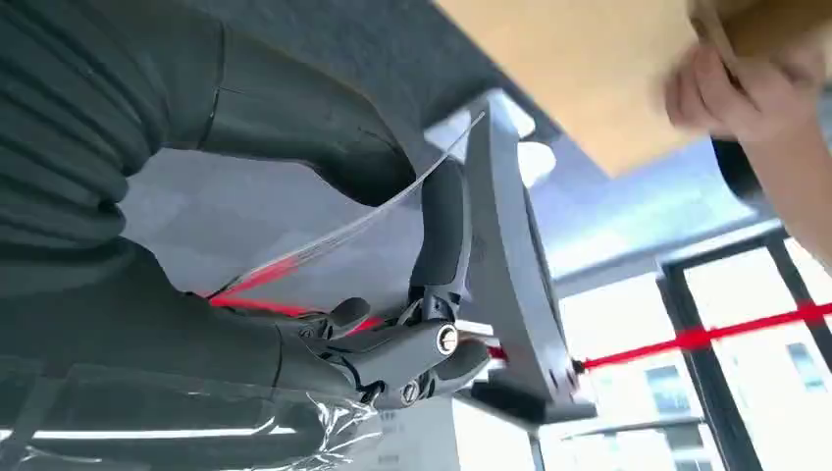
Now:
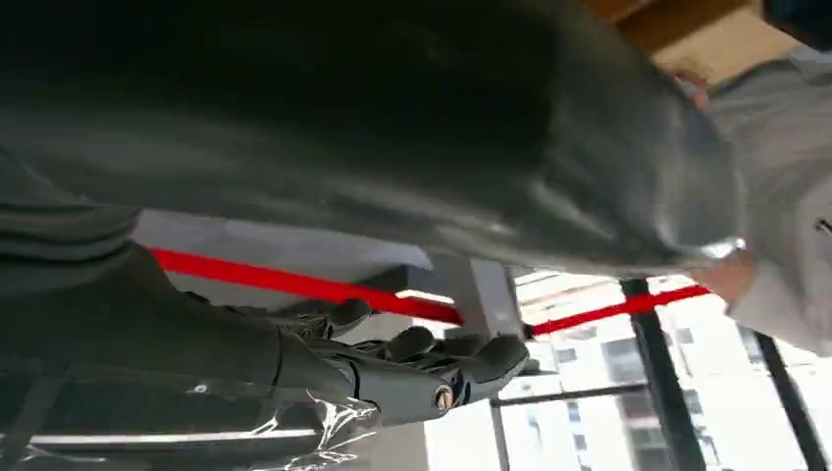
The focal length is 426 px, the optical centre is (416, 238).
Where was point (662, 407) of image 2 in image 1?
[722, 444]
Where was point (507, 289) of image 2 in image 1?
[553, 321]
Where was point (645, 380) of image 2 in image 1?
[701, 414]
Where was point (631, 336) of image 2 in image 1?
[680, 364]
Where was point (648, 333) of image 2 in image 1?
[699, 361]
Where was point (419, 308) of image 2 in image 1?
hidden
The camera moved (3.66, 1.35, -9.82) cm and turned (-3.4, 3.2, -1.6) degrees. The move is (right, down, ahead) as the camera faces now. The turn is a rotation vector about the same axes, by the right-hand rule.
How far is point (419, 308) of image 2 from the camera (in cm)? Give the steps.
Same point in image 1: hidden, so can't triangulate
Depth: about 119.2 cm
